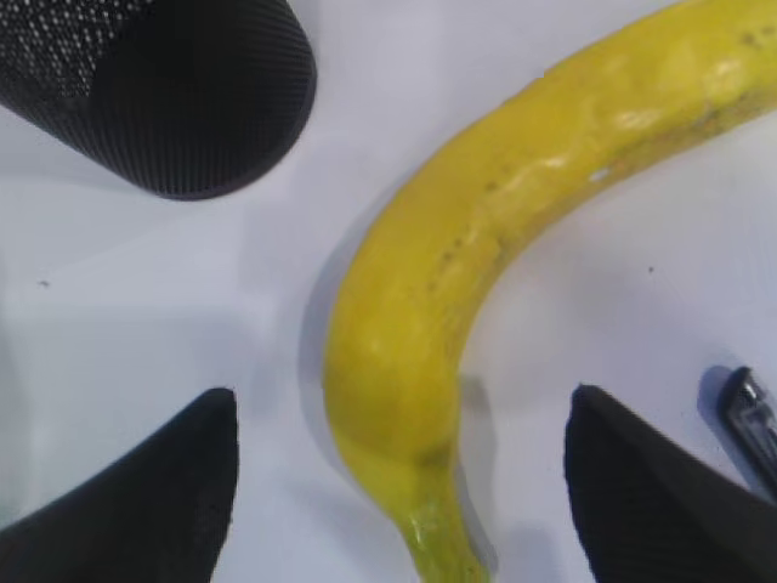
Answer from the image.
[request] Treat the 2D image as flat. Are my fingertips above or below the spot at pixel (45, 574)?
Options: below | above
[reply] above
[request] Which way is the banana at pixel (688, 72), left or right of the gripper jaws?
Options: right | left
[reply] right
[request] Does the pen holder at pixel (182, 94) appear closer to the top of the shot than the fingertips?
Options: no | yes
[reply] yes
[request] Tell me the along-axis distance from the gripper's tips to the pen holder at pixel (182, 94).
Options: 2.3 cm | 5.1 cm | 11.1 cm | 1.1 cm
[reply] 5.1 cm
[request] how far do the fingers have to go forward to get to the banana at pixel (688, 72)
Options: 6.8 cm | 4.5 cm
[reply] 4.5 cm
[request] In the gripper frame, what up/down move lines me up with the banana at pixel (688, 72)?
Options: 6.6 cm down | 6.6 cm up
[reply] 6.6 cm up
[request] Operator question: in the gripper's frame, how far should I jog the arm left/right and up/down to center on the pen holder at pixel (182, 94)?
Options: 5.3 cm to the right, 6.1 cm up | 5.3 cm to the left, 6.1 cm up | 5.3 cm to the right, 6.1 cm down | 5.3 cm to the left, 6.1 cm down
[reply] 5.3 cm to the left, 6.1 cm up
